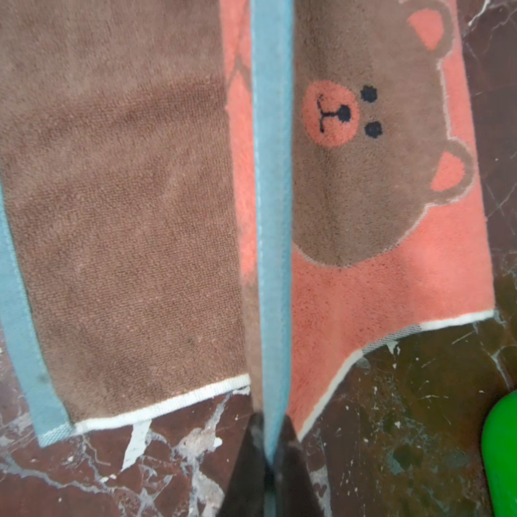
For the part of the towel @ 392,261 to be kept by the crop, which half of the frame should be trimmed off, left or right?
left
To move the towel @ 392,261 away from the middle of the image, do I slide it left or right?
right
